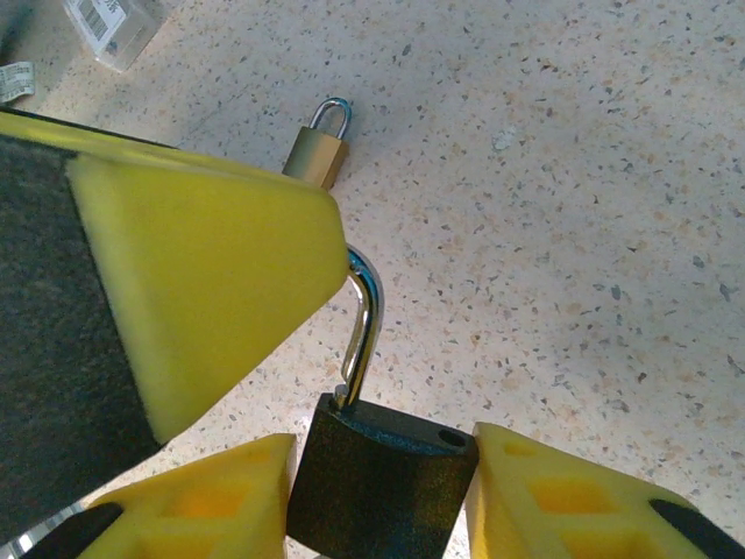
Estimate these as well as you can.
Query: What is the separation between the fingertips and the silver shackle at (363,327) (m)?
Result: 0.027m
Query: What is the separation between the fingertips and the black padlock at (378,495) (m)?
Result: 0.010m
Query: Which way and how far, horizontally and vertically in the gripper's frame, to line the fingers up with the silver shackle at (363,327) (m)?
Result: left 0.003m, up 0.026m
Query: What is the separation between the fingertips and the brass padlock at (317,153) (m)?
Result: 0.148m
